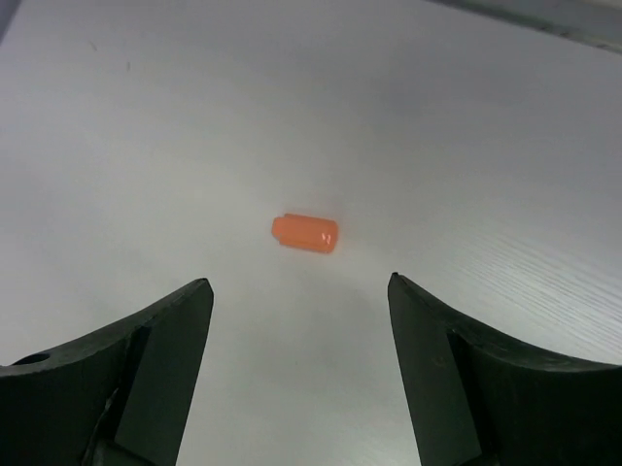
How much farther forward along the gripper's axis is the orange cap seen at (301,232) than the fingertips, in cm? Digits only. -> 8.8
